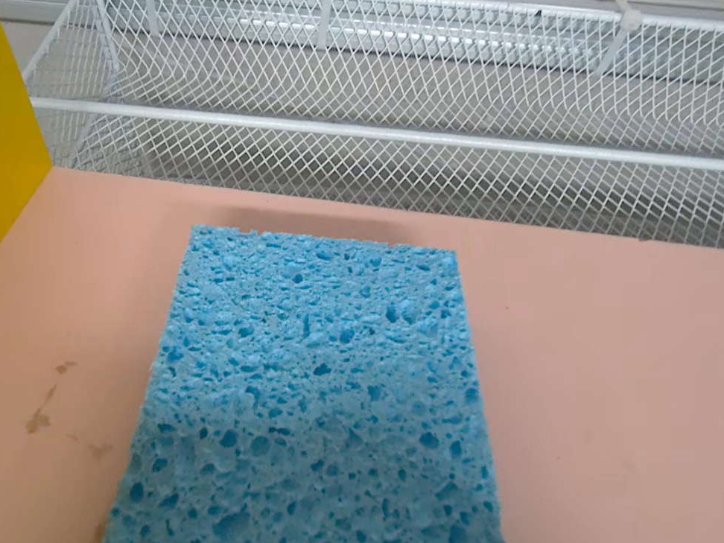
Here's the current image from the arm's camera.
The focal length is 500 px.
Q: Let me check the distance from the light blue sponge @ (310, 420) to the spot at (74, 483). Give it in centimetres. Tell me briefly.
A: Around 5.6 cm, point to point.
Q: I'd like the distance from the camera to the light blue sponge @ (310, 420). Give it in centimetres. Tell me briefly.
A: Roughly 10.3 cm.
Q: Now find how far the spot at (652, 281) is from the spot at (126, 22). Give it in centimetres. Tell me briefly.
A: Close to 27.5 cm.
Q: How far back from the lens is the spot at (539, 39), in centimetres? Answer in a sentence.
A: It's about 29.3 cm away.
